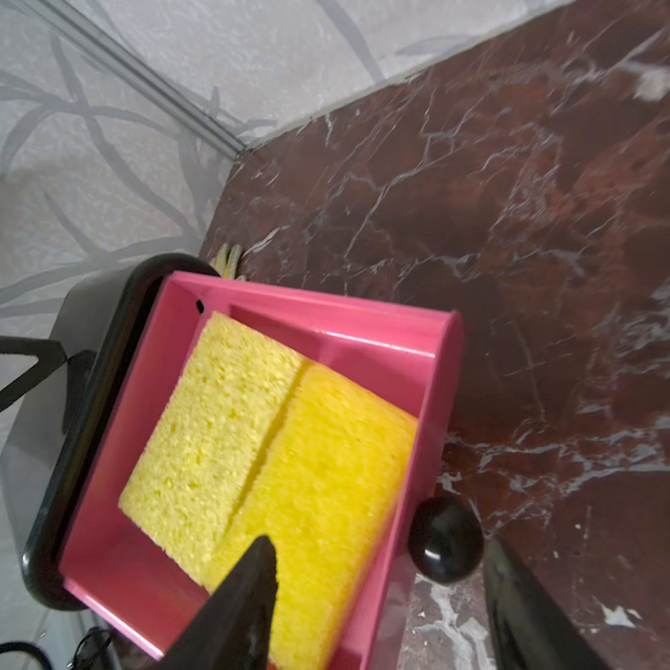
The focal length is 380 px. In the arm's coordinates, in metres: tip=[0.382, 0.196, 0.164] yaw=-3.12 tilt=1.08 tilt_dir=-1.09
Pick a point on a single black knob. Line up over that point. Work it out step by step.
Single black knob: pixel (443, 539)
Spot straight below the gripper: (561, 544)
Gap right in the image ≈ -0.013 m
Gap up in the image ≈ 0.002 m
Image right, in the arm's axes = (cos(yaw), sin(yaw)) = (cos(-3.12), sin(-3.12)) = (-1.000, -0.022)
Image up, in the arm's axes = (-sin(yaw), cos(yaw)) = (0.022, -1.000)
Move = gap right * image right + gap up * image up = -0.013 * (-1.000, -0.022) + 0.002 * (0.022, -1.000) = (0.013, -0.002) m
Target = tip + move = (0.382, 0.196) + (0.013, -0.002) = (0.395, 0.194) m
Distance to move = sqrt(0.013^2 + (-0.002)^2) = 0.013 m
Already lined up (within 0.02 m)? 0.013 < 0.02, so yes
